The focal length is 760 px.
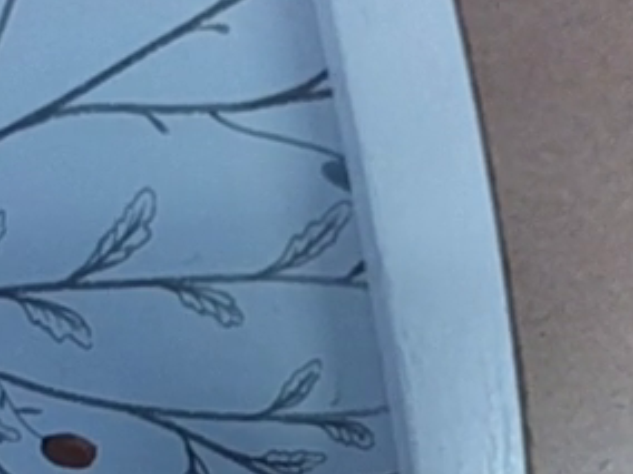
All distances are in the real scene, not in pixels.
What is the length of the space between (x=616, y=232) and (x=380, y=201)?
0.110 feet

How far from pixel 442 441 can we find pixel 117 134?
6.1 centimetres

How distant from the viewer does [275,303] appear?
0.343 feet

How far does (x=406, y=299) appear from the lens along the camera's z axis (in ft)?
0.325

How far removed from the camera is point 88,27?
0.326 ft

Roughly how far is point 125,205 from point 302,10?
0.119 feet

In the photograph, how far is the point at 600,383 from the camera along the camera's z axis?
0.102 metres

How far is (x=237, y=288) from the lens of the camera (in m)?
0.104

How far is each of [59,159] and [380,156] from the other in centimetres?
4.4

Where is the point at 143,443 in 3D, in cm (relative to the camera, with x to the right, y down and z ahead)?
(-2.5, 3.0, 10.4)

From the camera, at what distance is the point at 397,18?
0.096m

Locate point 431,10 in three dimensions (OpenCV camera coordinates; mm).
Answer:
(15, -29, 94)

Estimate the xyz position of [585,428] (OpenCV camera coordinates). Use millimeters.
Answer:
(39, 27, 102)

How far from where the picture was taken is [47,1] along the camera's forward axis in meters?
0.098

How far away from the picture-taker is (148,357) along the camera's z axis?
103 mm

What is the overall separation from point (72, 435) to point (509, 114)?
0.248 feet

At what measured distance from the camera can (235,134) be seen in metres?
0.102

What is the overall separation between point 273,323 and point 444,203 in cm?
2.9
